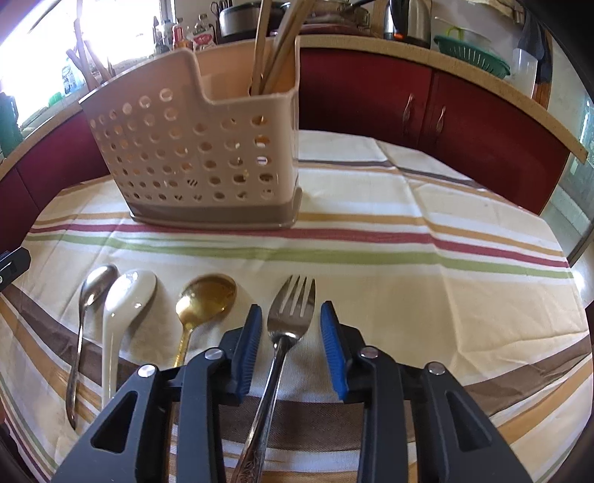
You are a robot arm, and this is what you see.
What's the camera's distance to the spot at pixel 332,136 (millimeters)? 346
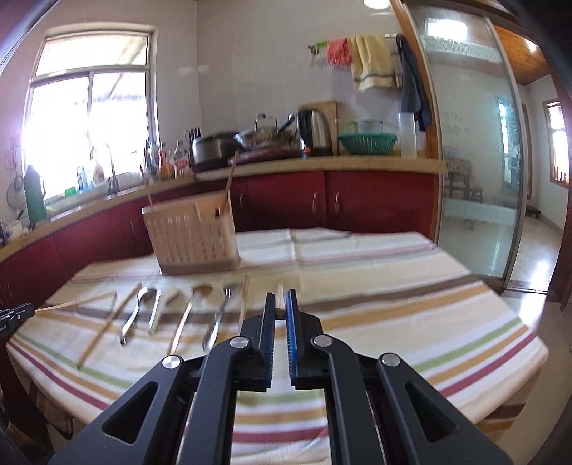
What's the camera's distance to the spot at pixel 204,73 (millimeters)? 1437
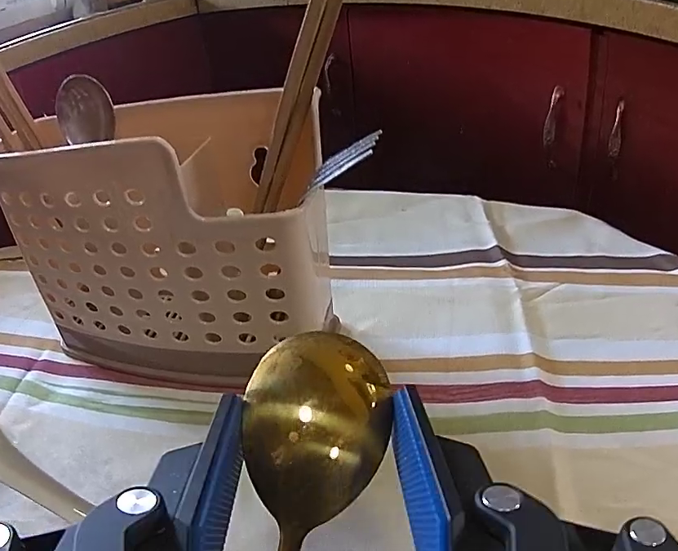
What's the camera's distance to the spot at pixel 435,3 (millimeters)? 557
